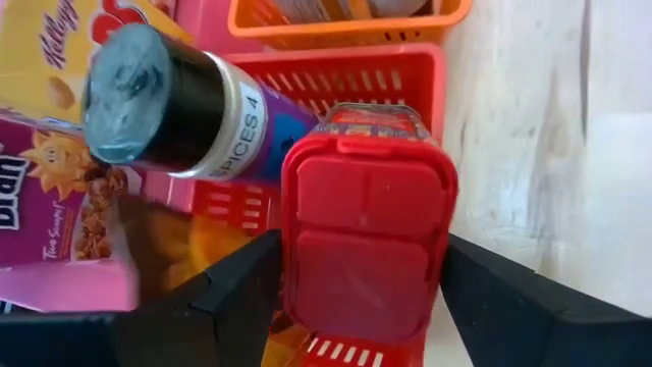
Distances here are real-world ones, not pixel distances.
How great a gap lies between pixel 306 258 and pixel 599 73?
0.173 meters

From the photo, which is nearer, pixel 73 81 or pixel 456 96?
pixel 73 81

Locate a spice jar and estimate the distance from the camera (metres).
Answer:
(179, 102), 0.096 metres

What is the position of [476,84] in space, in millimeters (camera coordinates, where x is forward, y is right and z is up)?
(180, 81, 56)

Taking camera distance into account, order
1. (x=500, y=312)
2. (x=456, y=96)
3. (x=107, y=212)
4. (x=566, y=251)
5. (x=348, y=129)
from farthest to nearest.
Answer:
1. (x=107, y=212)
2. (x=456, y=96)
3. (x=566, y=251)
4. (x=348, y=129)
5. (x=500, y=312)

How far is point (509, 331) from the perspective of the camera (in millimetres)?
69

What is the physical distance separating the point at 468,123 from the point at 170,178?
0.658 ft

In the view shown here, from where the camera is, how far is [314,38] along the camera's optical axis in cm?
15.3

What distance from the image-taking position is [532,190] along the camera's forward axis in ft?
0.543

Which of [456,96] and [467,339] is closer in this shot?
[467,339]

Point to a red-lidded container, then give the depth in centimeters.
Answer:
(368,220), 9.2 centimeters

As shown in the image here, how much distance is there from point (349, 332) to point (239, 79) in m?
0.095

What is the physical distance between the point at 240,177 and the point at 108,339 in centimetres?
9.8

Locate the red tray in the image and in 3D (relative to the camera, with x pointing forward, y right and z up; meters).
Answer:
(409, 75), at (0.144, 0.035, 0.049)

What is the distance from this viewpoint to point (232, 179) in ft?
0.421

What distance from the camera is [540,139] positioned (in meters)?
0.167

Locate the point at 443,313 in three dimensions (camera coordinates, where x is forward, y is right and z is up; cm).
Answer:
(17.1, 6.0, -6.6)

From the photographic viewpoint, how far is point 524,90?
0.172 meters

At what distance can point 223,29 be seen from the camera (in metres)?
0.236

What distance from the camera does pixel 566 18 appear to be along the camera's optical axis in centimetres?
16.9
